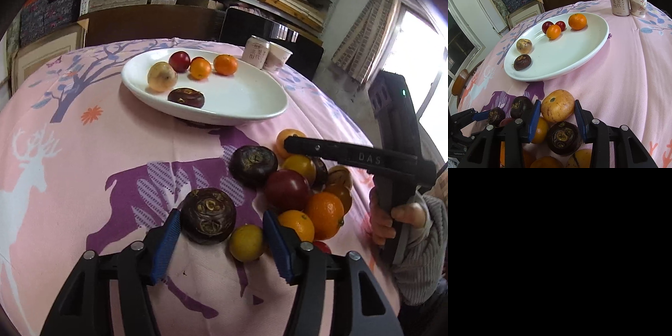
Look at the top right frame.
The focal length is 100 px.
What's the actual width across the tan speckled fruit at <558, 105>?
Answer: Roughly 1.7 inches
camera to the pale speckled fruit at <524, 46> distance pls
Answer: Roughly 9.0 inches
